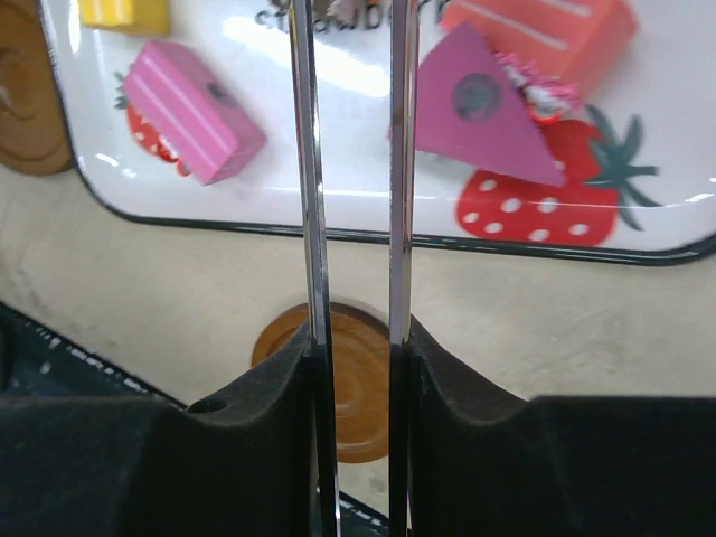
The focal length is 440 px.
Along the camera's viewing axis, the spot at pixel (574, 440) is 3 centimetres out.
The direct distance between the spot at pixel (611, 94) and the spot at pixel (425, 194) works out to 9 centimetres.
The z-distance from the camera to the spot at pixel (611, 94) is 18 centimetres.
The direct distance between the spot at pixel (264, 371) and the spot at pixel (274, 282) works out to 18 centimetres.
The depth of the spot at pixel (264, 371) is 9 centimetres.
